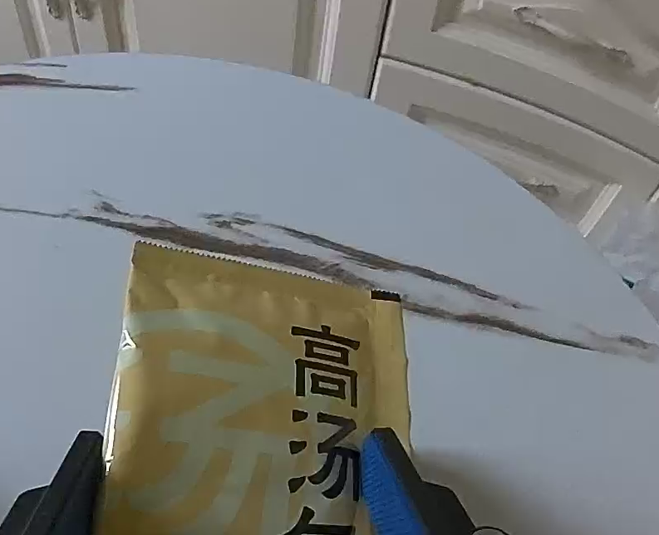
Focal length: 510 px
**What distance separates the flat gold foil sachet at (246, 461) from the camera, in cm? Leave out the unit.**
12

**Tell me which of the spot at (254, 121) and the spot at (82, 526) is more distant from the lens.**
spot at (254, 121)

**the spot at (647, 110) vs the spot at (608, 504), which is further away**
spot at (647, 110)

